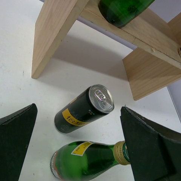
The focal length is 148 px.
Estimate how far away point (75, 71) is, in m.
0.456
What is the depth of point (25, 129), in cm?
12.1
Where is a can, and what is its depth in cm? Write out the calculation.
Position in the image: (83, 109)
Opposite edges: (77, 97), (89, 123)
Size in pixels = sqrt((89 - 77)**2 + (123 - 97)**2) = 29 px
Physical size ~ 5.4 cm
Distance from the camera = focal length * physical size / size in pixels = 148 * 5.4 / 29 = 27.6 cm
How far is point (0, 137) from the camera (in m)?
0.086
